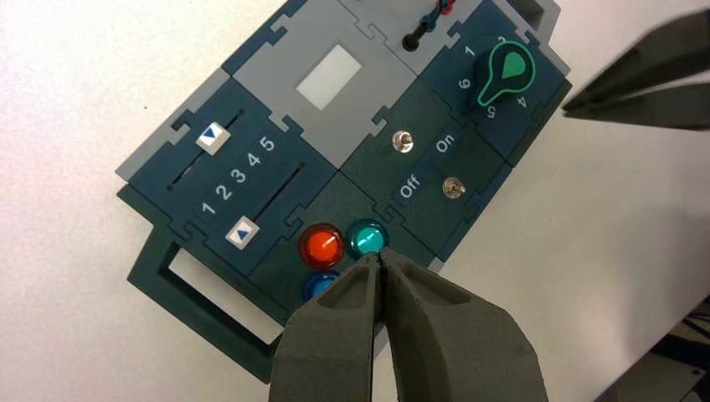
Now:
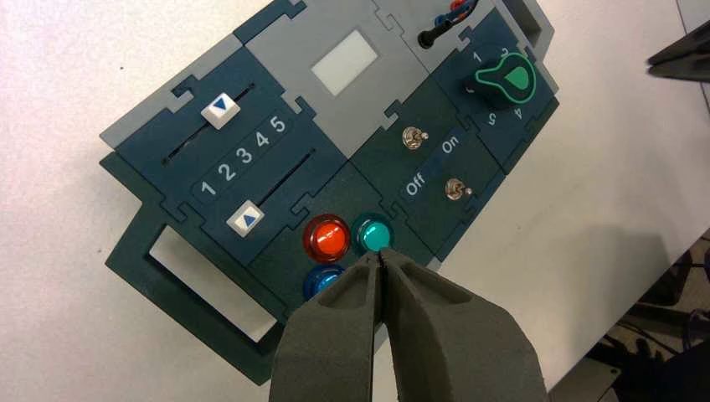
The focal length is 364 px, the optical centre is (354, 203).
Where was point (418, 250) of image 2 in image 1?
[417, 251]
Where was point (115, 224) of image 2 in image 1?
hidden
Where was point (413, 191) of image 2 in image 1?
[407, 193]
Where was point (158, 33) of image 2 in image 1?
[173, 73]
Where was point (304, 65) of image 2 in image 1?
[289, 86]
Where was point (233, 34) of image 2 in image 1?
[221, 68]
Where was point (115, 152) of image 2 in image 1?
[128, 184]
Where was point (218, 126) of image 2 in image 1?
[211, 153]
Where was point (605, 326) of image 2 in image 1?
[670, 321]
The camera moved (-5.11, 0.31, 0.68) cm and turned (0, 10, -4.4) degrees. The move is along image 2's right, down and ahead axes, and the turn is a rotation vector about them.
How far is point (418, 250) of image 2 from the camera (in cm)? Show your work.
In image 1: (417, 251)
Lens distortion: small
Without the rotation = (417, 251) rotated by (0, -10, 4.4) degrees = (349, 253)
Disparity in x = 349 - 418 = -69 px
Pixels from centre = 349 - 354 = -5 px
Depth = (focal length × move right - pixels from centre × move ahead) / disparity = (364 × (-5.11) - (-5) × 0.68) / (-69) = (-1860.04 - (-3.4)) / (-69) = -1856.64 / (-69) = 26.9 cm
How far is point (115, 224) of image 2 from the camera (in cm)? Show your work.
In image 1: hidden, so can't triangulate
Depth by eye ≈ 26.9 cm
